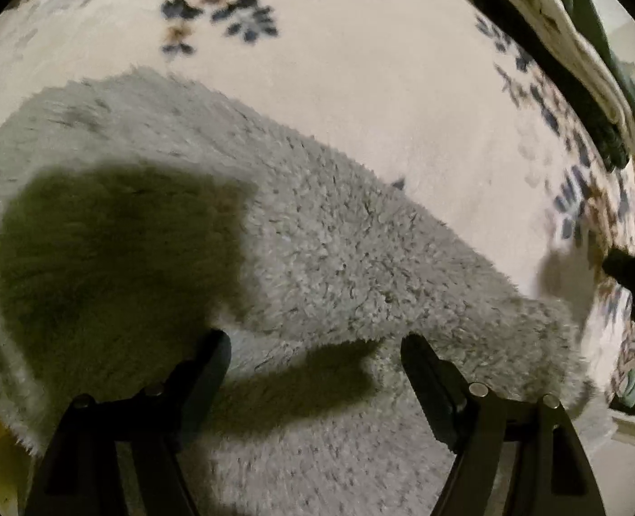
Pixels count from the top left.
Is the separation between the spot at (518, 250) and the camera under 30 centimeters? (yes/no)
yes

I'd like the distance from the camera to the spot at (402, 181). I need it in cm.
About 15.5 centimeters from the camera.

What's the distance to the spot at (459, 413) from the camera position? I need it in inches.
It's roughly 2.7 inches from the lens.

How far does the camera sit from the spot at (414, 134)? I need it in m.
0.157 meters or so.

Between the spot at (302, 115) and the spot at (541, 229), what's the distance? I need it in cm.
Around 21.7 centimeters, point to point.

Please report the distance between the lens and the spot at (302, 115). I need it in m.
It's roughly 0.143 meters from the lens.

